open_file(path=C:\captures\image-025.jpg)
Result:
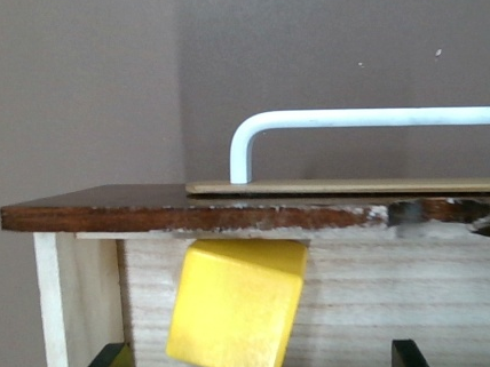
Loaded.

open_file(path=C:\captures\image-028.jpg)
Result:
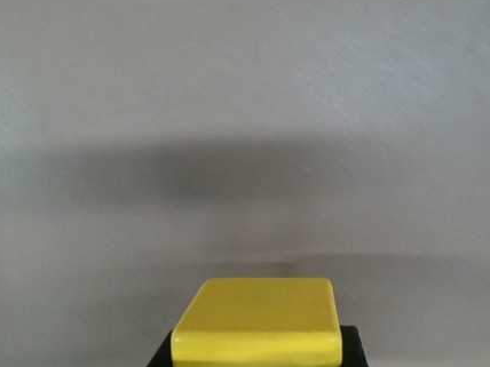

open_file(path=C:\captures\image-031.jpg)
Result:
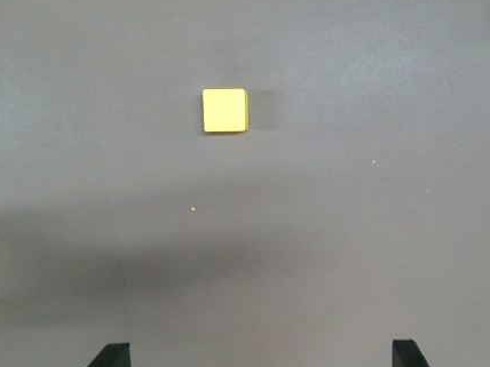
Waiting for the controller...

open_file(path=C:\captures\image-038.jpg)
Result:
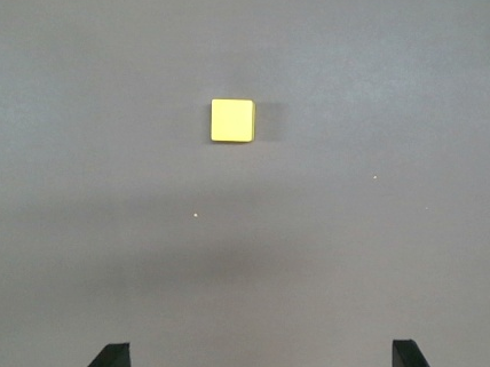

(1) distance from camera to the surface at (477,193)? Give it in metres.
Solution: The scene depth at the surface at (477,193) is 0.563 m.
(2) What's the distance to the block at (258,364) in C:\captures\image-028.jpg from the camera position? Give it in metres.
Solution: The block at (258,364) in C:\captures\image-028.jpg lies at roughly 0.126 m from the camera.
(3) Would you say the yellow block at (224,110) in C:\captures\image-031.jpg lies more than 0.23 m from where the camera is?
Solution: yes
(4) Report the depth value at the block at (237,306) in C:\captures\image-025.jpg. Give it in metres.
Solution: Seen from the camera, the block at (237,306) in C:\captures\image-025.jpg lies at a depth of 0.178 m.
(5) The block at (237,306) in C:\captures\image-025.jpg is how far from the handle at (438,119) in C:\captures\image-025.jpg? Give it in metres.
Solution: In the real scene, the handle at (438,119) in C:\captures\image-025.jpg and the block at (237,306) in C:\captures\image-025.jpg are separated by 0.111 m, point to point.
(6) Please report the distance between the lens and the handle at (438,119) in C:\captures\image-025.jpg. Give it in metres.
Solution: Seen from the camera, the handle at (438,119) in C:\captures\image-025.jpg lies at a depth of 0.172 m.
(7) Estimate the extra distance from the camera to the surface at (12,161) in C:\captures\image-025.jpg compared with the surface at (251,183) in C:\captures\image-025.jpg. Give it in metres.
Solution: The depth of the surface at (12,161) in C:\captures\image-025.jpg exceeds that of the surface at (251,183) in C:\captures\image-025.jpg by 0.176 m.
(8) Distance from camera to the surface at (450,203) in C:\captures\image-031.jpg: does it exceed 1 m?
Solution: no
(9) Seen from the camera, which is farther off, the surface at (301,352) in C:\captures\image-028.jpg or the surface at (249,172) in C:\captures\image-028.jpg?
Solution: Checking the surface at (301,352) in C:\captures\image-028.jpg against the surface at (249,172) in C:\captures\image-028.jpg, the farther from the camera turns out to be the surface at (249,172) in C:\captures\image-028.jpg.
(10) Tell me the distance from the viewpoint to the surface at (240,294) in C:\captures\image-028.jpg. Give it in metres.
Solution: The distance from the camera to the surface at (240,294) in C:\captures\image-028.jpg comes out to 0.159 m.
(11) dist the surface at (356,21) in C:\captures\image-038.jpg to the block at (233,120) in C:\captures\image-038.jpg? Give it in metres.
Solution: A straight line from the surface at (356,21) in C:\captures\image-038.jpg to the block at (233,120) in C:\captures\image-038.jpg would be 0.204 m long.
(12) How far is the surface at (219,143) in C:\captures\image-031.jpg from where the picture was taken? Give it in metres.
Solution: The camera sees the surface at (219,143) in C:\captures\image-031.jpg at a depth of 0.583 m.
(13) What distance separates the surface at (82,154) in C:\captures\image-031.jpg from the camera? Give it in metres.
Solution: Along the camera's viewing axis, the surface at (82,154) in C:\captures\image-031.jpg is 0.603 m out.
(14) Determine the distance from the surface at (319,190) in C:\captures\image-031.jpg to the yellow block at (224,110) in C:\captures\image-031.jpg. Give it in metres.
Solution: The Euclidean distance from the surface at (319,190) in C:\captures\image-031.jpg to the yellow block at (224,110) in C:\captures\image-031.jpg measures 0.160 m.
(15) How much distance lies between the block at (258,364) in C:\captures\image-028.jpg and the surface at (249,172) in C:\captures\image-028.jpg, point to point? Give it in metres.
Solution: A straight line from the block at (258,364) in C:\captures\image-028.jpg to the surface at (249,172) in C:\captures\image-028.jpg would be 0.089 m long.
